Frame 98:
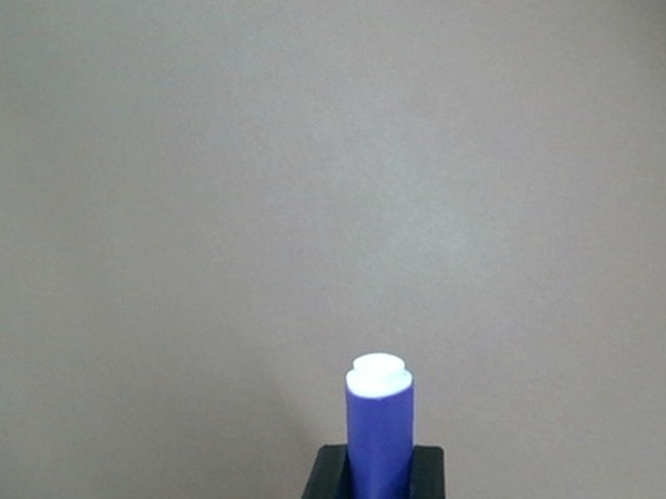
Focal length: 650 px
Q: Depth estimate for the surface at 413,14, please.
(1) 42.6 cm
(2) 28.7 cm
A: (1) 42.6 cm
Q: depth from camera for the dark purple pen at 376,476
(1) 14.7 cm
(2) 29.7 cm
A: (1) 14.7 cm
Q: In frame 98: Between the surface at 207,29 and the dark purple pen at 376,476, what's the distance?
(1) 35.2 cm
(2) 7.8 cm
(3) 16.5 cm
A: (1) 35.2 cm
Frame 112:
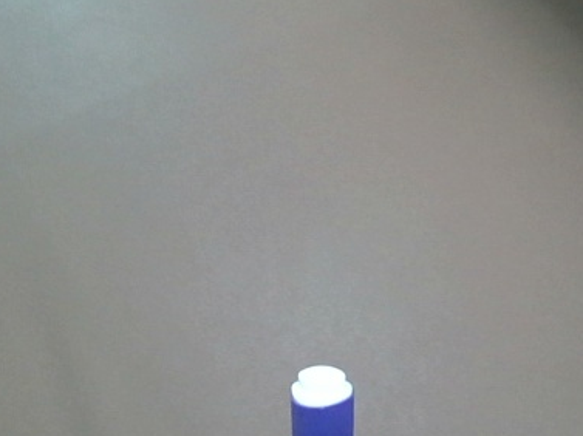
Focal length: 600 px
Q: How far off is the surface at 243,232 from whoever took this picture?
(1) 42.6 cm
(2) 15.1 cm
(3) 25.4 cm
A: (1) 42.6 cm
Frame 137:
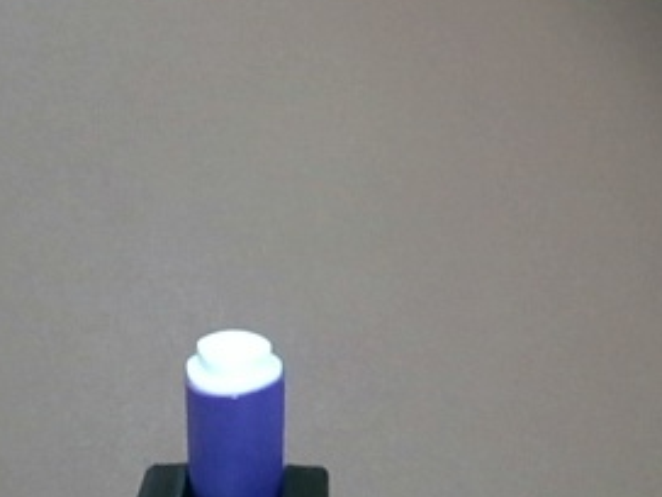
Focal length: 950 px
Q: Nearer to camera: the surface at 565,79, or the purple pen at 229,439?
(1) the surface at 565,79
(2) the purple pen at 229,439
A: (2) the purple pen at 229,439
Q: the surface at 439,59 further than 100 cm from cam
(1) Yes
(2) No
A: (2) No
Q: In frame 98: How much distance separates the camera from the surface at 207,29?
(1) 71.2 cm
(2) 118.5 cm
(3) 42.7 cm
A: (3) 42.7 cm
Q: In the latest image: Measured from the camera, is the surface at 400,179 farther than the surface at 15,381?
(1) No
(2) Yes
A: (2) Yes
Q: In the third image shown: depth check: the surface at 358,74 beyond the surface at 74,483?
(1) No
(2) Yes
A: (2) Yes
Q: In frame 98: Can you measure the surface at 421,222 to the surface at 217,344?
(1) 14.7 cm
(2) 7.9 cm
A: (1) 14.7 cm
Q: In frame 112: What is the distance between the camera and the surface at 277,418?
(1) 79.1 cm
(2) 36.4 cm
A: (2) 36.4 cm
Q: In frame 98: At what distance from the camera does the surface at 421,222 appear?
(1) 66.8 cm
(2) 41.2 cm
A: (2) 41.2 cm
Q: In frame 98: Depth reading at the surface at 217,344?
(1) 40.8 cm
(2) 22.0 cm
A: (1) 40.8 cm
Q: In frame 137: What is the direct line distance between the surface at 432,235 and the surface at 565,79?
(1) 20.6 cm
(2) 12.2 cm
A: (2) 12.2 cm
